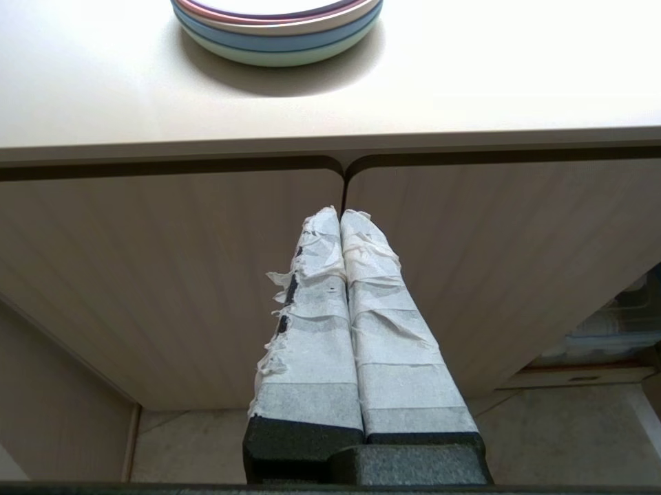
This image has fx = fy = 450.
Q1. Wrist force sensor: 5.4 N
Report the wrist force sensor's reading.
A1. The wrist force sensor reads 5.4 N.

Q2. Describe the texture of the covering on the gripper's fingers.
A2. It is wrinkled and frayed, with torn edges peeling away.

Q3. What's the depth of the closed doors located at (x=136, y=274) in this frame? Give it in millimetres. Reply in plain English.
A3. Depth: 495mm.

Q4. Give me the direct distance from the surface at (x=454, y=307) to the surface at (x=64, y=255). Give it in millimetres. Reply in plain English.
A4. Looks like 501mm.

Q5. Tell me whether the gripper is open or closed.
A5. The gripper is closed.

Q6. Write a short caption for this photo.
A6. Taped gripper below stacked colourful dishes

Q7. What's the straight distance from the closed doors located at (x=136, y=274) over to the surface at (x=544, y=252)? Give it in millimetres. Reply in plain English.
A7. 469mm or so.

